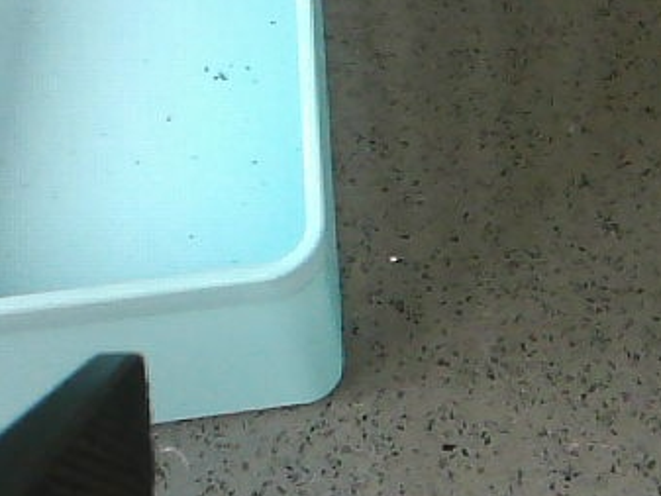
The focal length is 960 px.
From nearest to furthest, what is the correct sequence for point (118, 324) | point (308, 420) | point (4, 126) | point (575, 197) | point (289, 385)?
point (118, 324), point (289, 385), point (308, 420), point (575, 197), point (4, 126)

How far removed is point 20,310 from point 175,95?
0.18 m

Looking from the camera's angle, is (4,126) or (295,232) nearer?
(295,232)

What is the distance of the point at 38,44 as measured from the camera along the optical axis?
1.381 ft

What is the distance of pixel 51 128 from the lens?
1.297ft

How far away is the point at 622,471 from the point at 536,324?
5.4 centimetres

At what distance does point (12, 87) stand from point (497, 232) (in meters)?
0.21

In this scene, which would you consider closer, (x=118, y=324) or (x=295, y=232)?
(x=118, y=324)

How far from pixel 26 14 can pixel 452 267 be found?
0.741ft

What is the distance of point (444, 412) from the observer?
313mm

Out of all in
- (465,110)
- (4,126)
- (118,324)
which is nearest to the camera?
(118,324)

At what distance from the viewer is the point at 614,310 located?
1.049 ft

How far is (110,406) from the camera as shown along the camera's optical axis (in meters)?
0.10

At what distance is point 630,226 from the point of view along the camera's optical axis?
1.096 ft

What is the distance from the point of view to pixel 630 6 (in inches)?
15.16

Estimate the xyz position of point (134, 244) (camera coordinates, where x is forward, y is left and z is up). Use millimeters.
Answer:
(361, 70, 2)

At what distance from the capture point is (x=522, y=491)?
0.30 metres

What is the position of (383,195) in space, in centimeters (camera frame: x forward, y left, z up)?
(35.7, -2.0, 2.0)

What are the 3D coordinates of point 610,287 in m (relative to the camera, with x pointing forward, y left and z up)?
(0.324, -0.096, -0.014)

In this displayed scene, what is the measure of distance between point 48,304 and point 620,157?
0.696 ft

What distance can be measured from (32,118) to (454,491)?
22.4cm

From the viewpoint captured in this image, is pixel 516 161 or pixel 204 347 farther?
pixel 516 161

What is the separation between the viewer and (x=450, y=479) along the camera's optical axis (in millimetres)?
302
